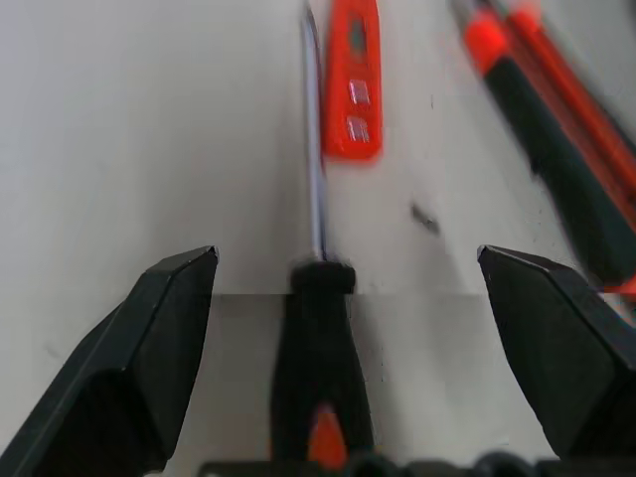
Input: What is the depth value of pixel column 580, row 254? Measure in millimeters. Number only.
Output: 131
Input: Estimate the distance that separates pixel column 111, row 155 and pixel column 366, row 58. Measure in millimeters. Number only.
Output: 82
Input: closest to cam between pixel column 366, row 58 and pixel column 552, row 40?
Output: pixel column 366, row 58
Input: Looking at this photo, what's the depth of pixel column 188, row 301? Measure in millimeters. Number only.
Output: 78
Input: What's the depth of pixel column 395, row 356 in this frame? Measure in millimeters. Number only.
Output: 105
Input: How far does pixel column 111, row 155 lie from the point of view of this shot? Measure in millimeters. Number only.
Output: 99
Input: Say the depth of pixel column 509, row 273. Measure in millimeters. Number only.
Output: 87
